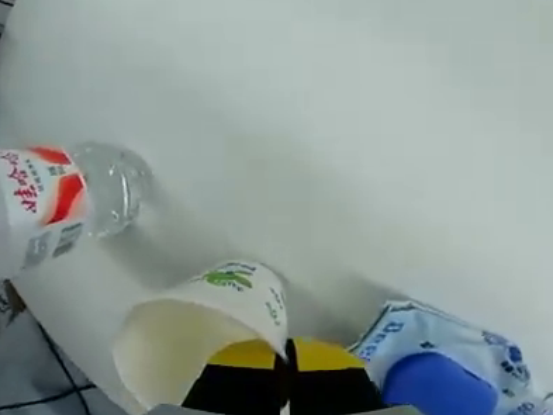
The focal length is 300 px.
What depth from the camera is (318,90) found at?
15.0 cm

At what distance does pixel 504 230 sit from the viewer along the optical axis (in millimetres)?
137

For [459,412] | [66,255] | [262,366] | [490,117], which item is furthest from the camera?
[66,255]

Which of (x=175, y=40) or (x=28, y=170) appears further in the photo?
(x=175, y=40)

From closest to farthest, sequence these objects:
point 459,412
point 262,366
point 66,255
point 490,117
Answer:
point 262,366
point 490,117
point 459,412
point 66,255

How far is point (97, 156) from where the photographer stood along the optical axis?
0.147m

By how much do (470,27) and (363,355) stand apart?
0.677 ft

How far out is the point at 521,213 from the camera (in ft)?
0.434

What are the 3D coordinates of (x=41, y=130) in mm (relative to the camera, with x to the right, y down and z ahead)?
(-224, -73, 210)

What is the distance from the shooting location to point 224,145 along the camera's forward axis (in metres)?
0.168

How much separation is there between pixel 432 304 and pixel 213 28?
0.216m

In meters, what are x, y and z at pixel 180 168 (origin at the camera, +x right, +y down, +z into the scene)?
(-0.060, -0.025, 0.178)

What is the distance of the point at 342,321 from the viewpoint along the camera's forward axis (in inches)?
6.72

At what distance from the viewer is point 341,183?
0.157 m

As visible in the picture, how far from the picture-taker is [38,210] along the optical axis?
98mm

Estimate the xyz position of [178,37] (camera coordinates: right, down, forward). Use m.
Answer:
(-0.065, -0.111, 0.163)

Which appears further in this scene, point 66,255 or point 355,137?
point 66,255

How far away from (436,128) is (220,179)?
0.415 ft

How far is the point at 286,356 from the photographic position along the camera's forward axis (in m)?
0.096

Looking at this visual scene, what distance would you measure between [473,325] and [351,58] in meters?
0.179

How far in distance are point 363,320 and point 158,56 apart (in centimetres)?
21.5

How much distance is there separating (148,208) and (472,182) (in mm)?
202

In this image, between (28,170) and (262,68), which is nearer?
(28,170)
